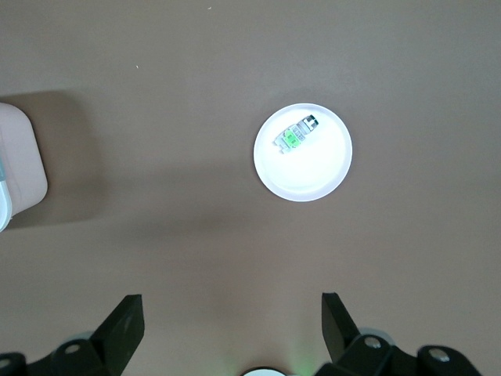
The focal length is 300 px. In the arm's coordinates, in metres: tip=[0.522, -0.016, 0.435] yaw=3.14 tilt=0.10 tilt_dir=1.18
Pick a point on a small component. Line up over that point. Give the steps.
Small component: pixel (293, 136)
Spot straight below the gripper: (252, 173)
Offset right in the image ≈ 0.075 m
Offset up in the image ≈ 0.071 m
Image right, in the arm's axes = (cos(yaw), sin(yaw)) = (cos(3.14), sin(3.14)) = (-1.000, 0.002)
Image up, in the arm's axes = (-sin(yaw), cos(yaw)) = (-0.002, -1.000)
Move = offset right × image right + offset up × image up = 0.075 × (-1.000, 0.002) + 0.071 × (-0.002, -1.000) = (-0.075, -0.071) m
Target = tip + move = (0.522, -0.016) + (-0.075, -0.071) = (0.447, -0.087) m
Distance to move = √((-0.075)² + (-0.071)²) = 0.103 m
Lined up before moving (within 0.02 m)? 0.103 ≥ 0.02, so no
